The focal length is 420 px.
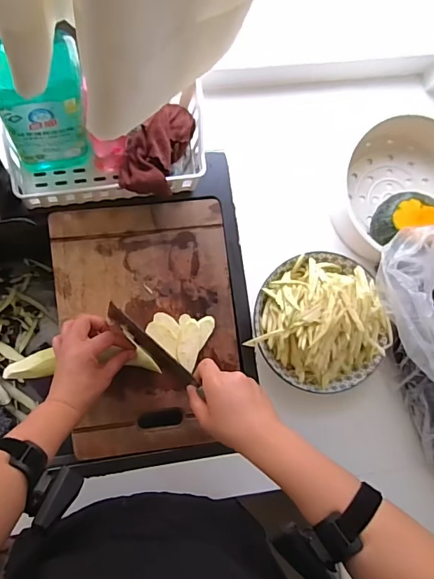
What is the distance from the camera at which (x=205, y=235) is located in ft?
2.137

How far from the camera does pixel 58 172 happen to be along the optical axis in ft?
2.017

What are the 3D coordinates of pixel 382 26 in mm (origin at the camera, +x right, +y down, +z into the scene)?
(260, -427, 795)

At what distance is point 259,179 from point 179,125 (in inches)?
14.10

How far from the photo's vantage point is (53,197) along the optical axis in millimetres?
580

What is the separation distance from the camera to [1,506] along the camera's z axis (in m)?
0.338

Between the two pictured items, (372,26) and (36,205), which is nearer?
(36,205)

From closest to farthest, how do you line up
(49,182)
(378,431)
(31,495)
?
(31,495) → (49,182) → (378,431)

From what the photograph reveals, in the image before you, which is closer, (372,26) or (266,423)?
(266,423)

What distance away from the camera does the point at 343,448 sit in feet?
2.363

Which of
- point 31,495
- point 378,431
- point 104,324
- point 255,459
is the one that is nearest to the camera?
point 31,495

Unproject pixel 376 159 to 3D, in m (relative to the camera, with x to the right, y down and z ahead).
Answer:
(0.242, -0.199, 0.740)

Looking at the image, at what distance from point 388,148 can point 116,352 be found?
21.35 inches

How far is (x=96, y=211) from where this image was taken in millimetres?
619

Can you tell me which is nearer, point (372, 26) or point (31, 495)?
point (31, 495)

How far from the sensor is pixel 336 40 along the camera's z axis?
0.831 metres

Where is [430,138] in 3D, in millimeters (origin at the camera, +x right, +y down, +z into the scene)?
(316, -225, 733)

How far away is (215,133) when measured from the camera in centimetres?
90.8

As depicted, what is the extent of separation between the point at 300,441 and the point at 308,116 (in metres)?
0.644

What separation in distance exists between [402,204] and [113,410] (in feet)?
1.679

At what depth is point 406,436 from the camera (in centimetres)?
68.3

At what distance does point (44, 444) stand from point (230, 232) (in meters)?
0.408

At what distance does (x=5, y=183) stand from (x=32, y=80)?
0.183 meters
